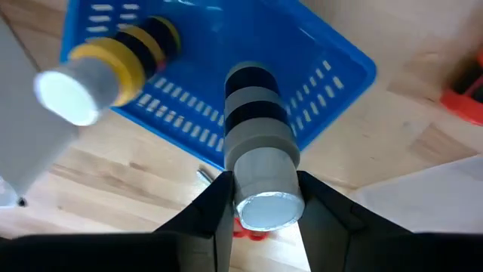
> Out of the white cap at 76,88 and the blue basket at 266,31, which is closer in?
The white cap is in front.
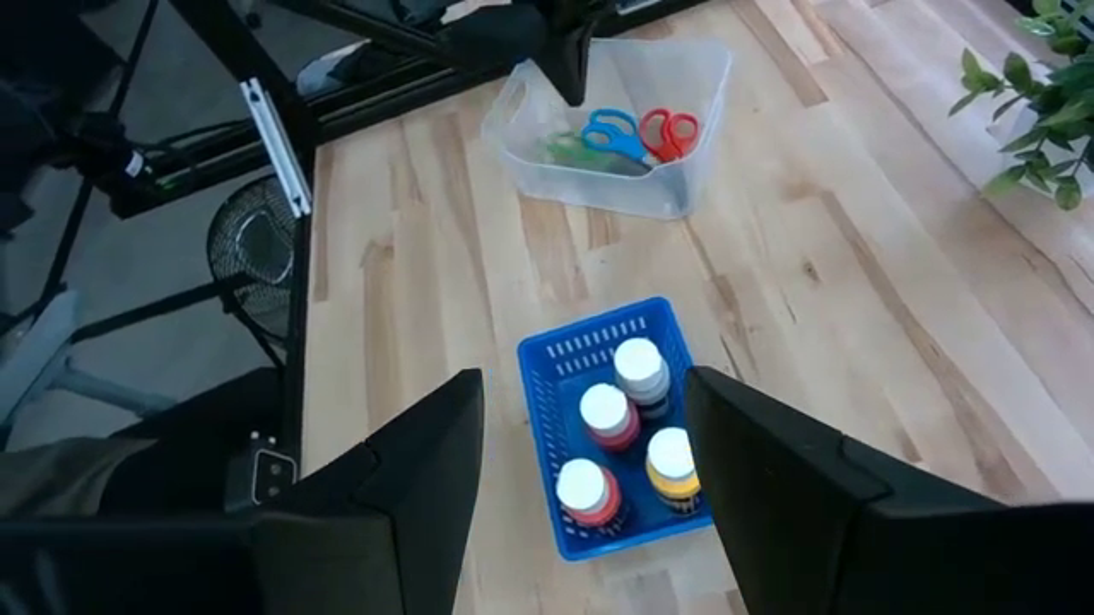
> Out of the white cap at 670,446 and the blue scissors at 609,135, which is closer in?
The white cap is in front.
